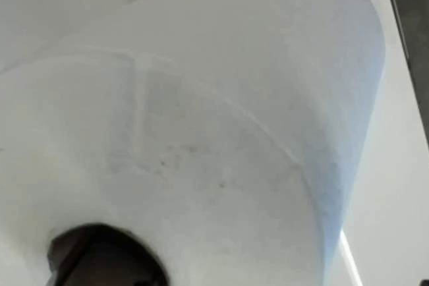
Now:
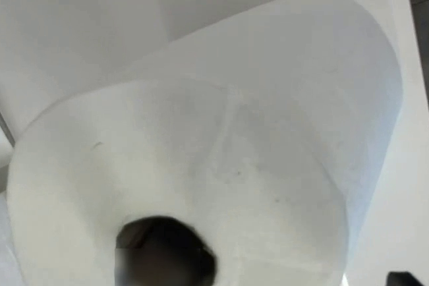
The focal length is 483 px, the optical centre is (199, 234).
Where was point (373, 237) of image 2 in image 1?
[358, 210]
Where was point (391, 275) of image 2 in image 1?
moved
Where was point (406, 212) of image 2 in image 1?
[390, 181]
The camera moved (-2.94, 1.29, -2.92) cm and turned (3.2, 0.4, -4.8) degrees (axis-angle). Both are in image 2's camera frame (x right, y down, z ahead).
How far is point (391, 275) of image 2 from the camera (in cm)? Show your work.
Match in image 1: it moved, so can't triangulate
Depth ≈ 16.3 cm
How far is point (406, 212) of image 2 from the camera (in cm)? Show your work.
Match in image 1: (390, 181)
Lens distortion: small
Corrected for the turn = (390, 181) rotated by (-3.2, -0.4, 4.8) degrees = (388, 224)
Shift in x = 388 - 406 = -18 px
Pixels from centre = 388 - 199 = 189 px
Depth = (focal length * move right - pixels from centre * move ahead) / shift = (483 * (-2.94) - 189 * (-2.92)) / (-18) = (-1420.02 - (-551.88)) / (-18) = -868.14 / (-18) = 48.2 cm
